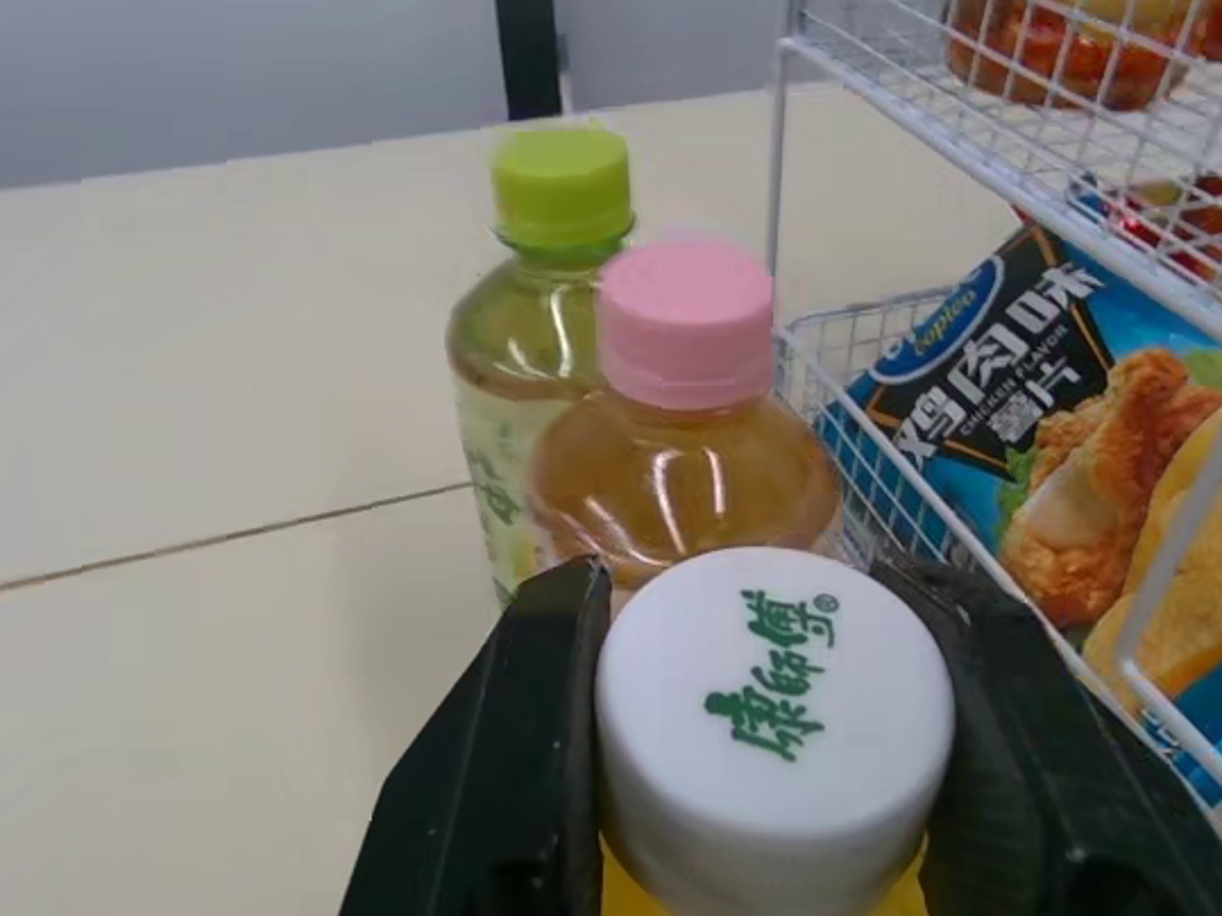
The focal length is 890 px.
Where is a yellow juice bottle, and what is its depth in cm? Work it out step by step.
Location: (776, 704)
Opposite edges: (604, 793), (932, 793)
Span in pixels = 932 - 604 = 328 px
Physical span ≈ 2.6 cm
Depth = focal length * physical span / span in pixels = 890 * 2.6 / 328 = 7.1 cm
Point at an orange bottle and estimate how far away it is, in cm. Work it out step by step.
Location: (679, 461)
Opposite edges: (536, 450), (769, 384)
Span in pixels = sqrt((769 - 536)^2 + (450 - 384)^2) = 242 px
Physical span ≈ 4.4 cm
Depth = focal length * physical span / span in pixels = 890 * 4.4 / 242 = 16.2 cm
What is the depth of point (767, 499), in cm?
15.0
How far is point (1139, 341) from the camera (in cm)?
22.3
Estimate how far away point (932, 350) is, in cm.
27.7
